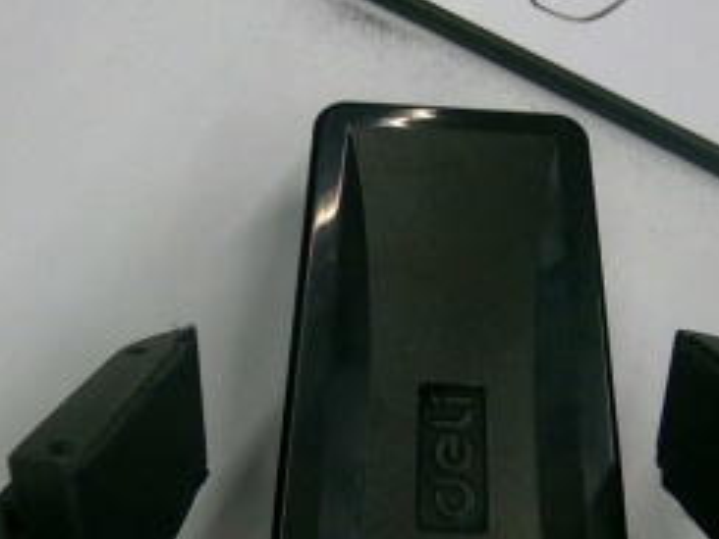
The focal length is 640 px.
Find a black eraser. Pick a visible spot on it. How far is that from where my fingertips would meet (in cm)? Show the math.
Where the fingertips would meet: pixel (432, 369), depth ≈ 11.4 cm
Black eraser: pixel (446, 416), depth ≈ 9.5 cm
Forward = object depth - fingertip depth = 9.5 - 11.4 = -1.9 cm
Right of the fingertips ≈ 0.1 cm
Down from the fingertips ≈ 0.6 cm
Total distance = √(forward² + right² + down²) = √((-1.9)² + 0.1² + 0.6²) = 2.0 cm
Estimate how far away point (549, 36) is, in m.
0.156
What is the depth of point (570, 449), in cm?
9.4
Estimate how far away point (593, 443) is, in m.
0.095
